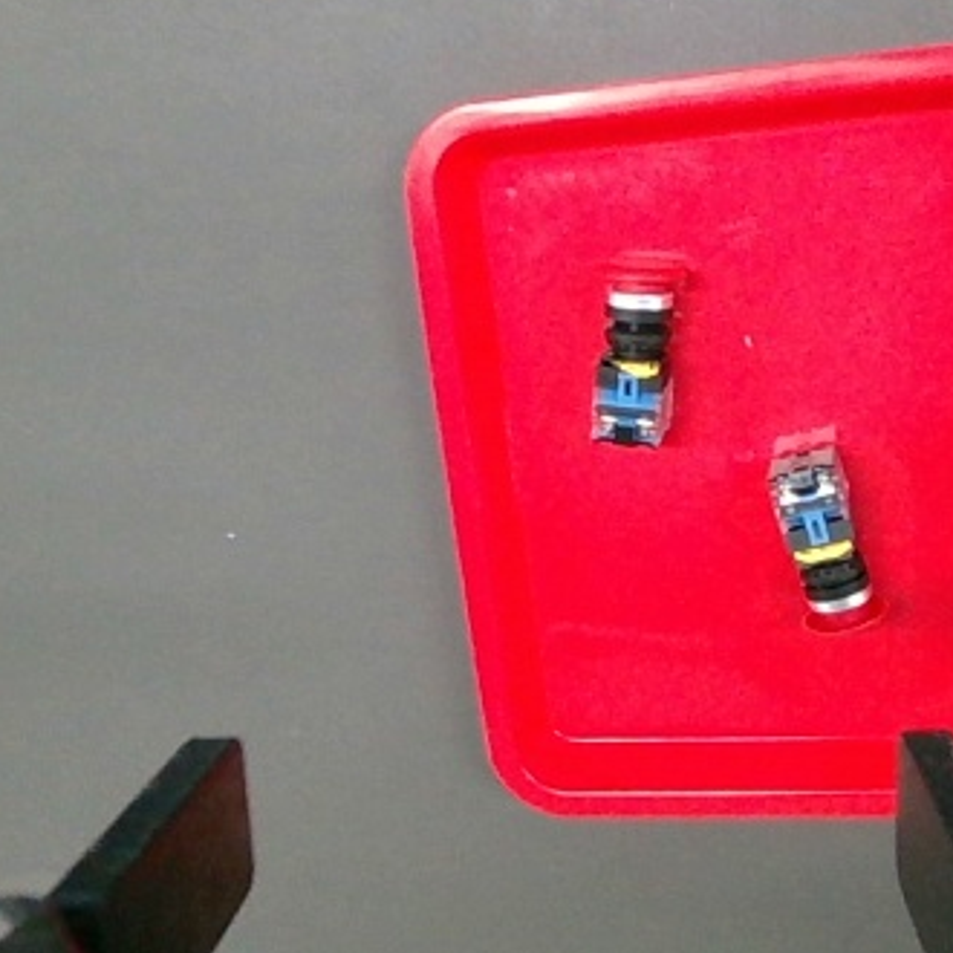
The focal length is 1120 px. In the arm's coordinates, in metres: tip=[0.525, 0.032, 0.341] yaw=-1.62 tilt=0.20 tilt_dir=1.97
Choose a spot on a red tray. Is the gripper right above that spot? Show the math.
Red tray: at (853, 206)
Going straight down, the gripper lands at: (765, 389)
Gap right in the image ≈ 0.037 m
Gap up in the image ≈ 0.080 m
Image right, in the arm's axes = (cos(yaw), sin(yaw)) = (cos(-1.62), sin(-1.62)) = (-0.049, -0.999)
Image up, in the arm's axes = (-sin(yaw), cos(yaw)) = (0.999, -0.049)
Move = gap right * image right + gap up * image up = 0.037 * (-0.049, -0.999) + 0.080 * (0.999, -0.049) = (0.078, -0.041) m
New position = tip + move = (0.525, 0.032) + (0.078, -0.041) = (0.603, -0.009) m
Length of the move = sqrt(0.078^2 + (-0.041)^2) = 0.088 m
Lined up (within 0.02 m)? 0.088 >= 0.02, so no
